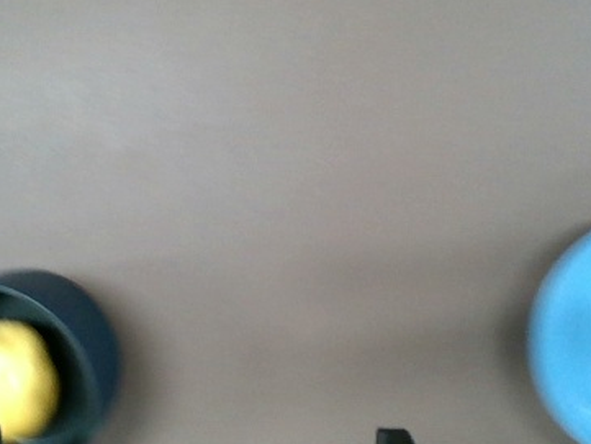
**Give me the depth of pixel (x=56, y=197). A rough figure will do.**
About 51 centimetres

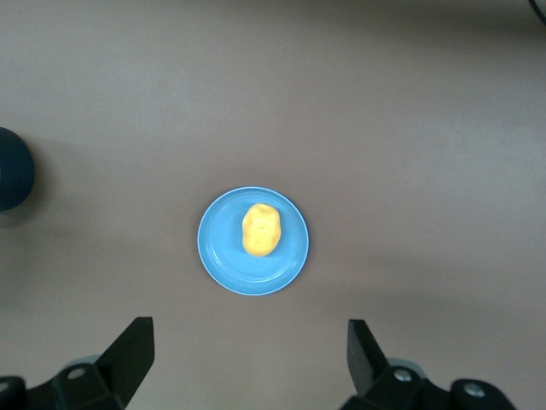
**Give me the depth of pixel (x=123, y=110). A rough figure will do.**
About 59 centimetres

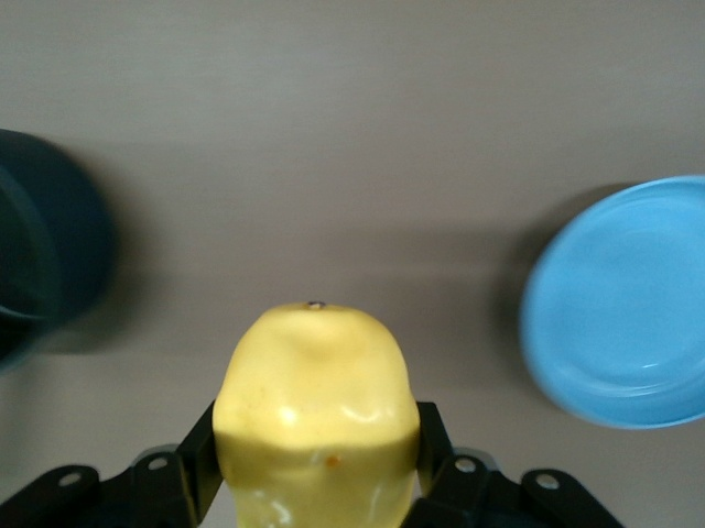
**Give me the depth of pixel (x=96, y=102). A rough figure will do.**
About 31 centimetres

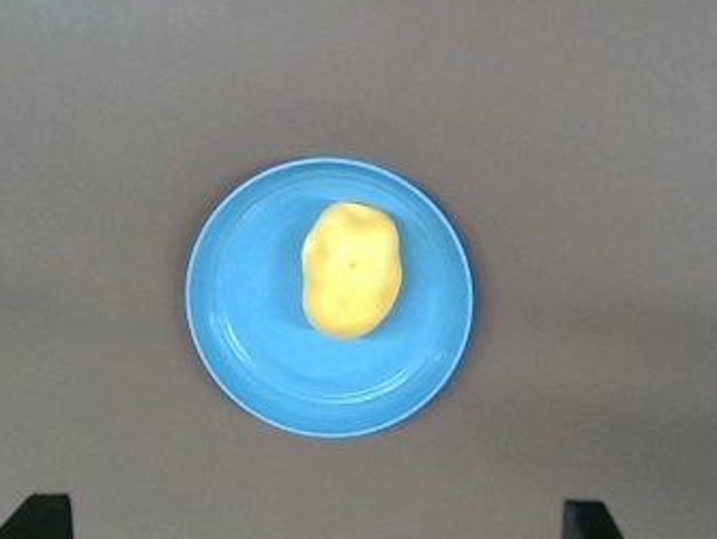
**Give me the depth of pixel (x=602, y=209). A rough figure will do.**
About 58 centimetres

